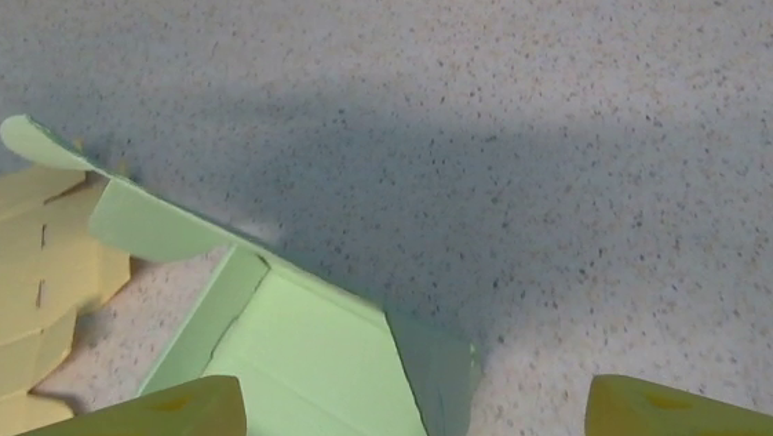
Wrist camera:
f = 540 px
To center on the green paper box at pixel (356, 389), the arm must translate left.
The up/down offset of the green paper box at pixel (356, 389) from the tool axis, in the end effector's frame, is 6 inches down.
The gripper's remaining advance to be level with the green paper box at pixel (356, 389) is 6 inches.
